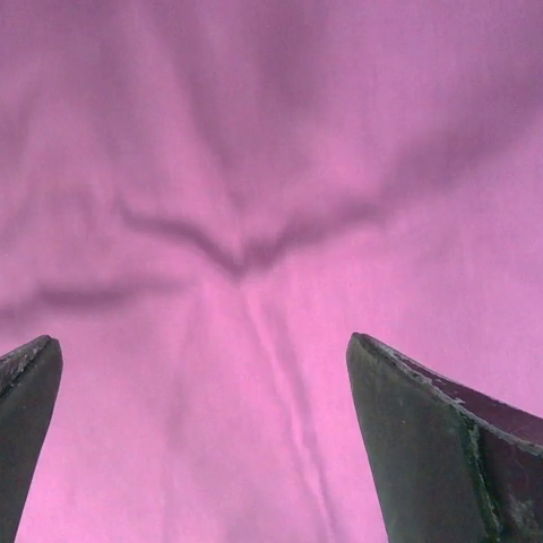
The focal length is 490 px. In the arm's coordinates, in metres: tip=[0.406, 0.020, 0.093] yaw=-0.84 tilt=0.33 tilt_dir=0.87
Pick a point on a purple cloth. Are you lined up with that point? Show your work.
Purple cloth: at (234, 180)
Going straight down, the gripper lands at: (214, 238)
Offset right in the picture ≈ 0.008 m
Offset up in the picture ≈ 0.027 m
Picture right, in the arm's axes = (cos(yaw), sin(yaw)) = (cos(-0.84), sin(-0.84)) = (0.667, -0.745)
Picture up, in the arm's axes = (-sin(yaw), cos(yaw)) = (0.745, 0.667)
Move = offset right * picture right + offset up * picture up = 0.008 * (0.667, -0.745) + 0.027 * (0.745, 0.667) = (0.025, 0.012) m
Goal = tip + move = (0.406, 0.020) + (0.025, 0.012) = (0.431, 0.032) m
Distance to move = sqrt(0.025^2 + 0.012^2) = 0.028 m
Lined up (within 0.02 m)? 0.028 >= 0.02, so no
